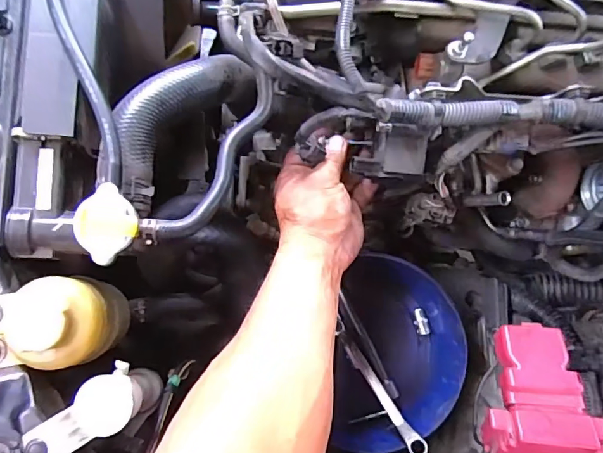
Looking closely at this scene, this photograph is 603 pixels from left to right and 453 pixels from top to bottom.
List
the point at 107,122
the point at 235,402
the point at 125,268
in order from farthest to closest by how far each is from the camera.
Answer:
the point at 125,268 > the point at 107,122 > the point at 235,402

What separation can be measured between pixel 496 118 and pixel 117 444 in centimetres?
47.0

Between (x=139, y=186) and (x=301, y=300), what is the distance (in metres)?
0.16

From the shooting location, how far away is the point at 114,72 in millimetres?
402

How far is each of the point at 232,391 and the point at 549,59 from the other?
37.9 centimetres

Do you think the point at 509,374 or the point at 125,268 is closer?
the point at 509,374

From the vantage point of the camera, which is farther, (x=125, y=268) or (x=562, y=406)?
(x=125, y=268)

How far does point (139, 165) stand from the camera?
1.195ft

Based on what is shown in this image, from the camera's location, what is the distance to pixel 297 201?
398mm

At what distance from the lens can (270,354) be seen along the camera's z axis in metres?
0.33

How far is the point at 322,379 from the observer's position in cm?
33.3

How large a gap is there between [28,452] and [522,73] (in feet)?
1.69

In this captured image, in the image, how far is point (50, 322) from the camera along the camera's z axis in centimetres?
32.2

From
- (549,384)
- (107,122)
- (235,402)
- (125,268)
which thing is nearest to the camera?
(235,402)

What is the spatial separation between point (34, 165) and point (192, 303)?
207 mm

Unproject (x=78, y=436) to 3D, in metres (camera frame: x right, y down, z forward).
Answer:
(-0.172, 0.161, 0.332)

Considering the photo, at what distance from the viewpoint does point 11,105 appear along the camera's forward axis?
0.37 meters

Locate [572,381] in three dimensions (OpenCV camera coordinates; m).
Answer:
(0.209, 0.122, 0.379)

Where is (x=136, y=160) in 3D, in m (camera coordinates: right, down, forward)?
(-0.136, -0.053, 0.363)

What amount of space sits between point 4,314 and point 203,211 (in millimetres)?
178

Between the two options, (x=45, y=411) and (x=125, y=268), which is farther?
(x=125, y=268)

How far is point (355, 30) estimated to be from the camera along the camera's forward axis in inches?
16.90

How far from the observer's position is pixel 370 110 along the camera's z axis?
1.154 feet
